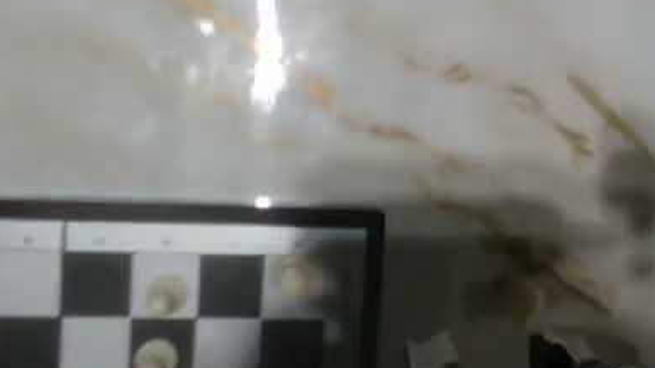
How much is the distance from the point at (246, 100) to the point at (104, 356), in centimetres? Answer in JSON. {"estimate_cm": 10.3}
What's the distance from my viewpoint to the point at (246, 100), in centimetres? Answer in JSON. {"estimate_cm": 28.2}
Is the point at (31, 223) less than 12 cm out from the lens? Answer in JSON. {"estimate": false}
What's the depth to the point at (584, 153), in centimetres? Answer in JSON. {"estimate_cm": 28.9}
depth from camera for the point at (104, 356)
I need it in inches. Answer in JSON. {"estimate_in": 10.6}
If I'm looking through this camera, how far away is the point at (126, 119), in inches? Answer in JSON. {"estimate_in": 11.0}
